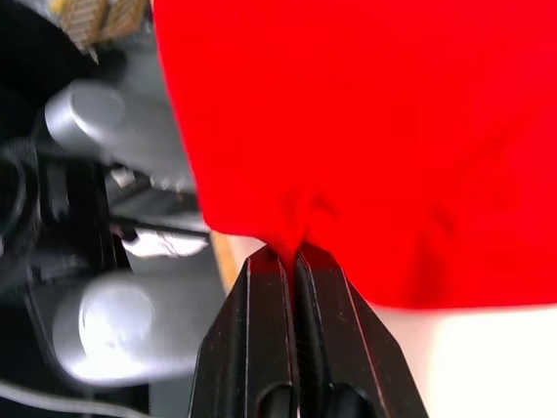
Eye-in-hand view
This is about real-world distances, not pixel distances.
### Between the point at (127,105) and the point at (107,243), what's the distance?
16 centimetres

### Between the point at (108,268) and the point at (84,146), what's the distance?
13 centimetres

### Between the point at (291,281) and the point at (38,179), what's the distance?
28 centimetres

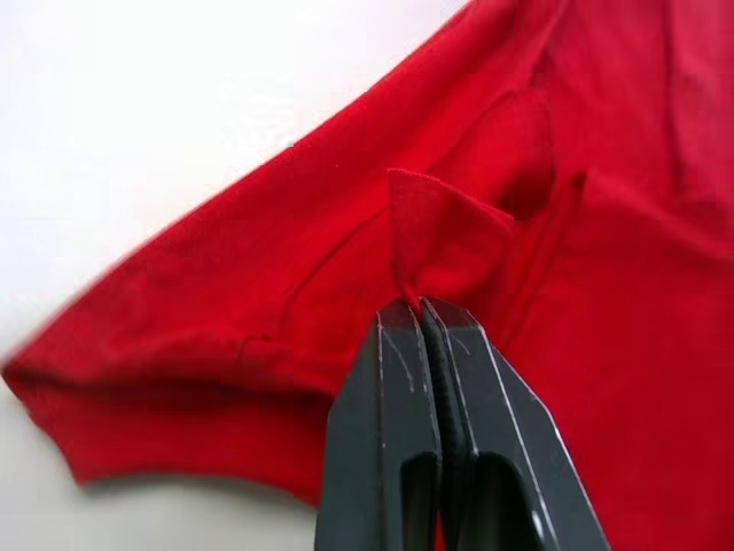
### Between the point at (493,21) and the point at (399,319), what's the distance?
15 centimetres

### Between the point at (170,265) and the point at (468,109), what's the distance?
11 centimetres

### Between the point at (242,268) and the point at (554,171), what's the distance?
10 centimetres

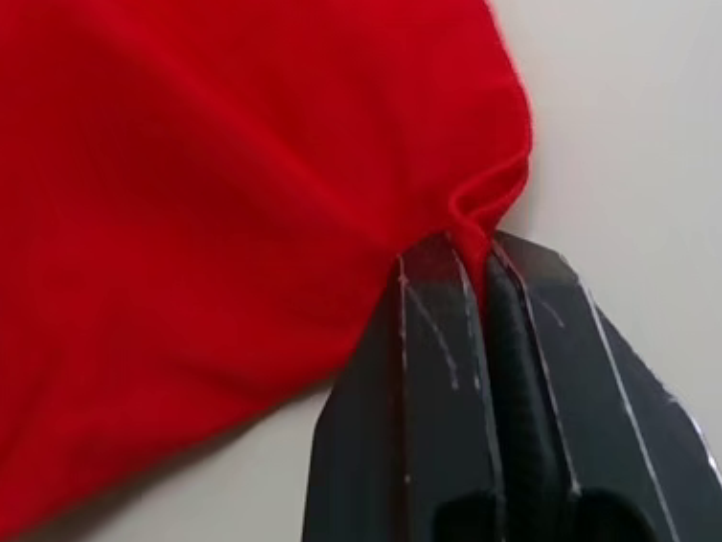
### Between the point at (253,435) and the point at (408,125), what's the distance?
5 centimetres

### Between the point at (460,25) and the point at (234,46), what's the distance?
3 centimetres

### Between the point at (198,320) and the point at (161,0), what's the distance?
5 centimetres

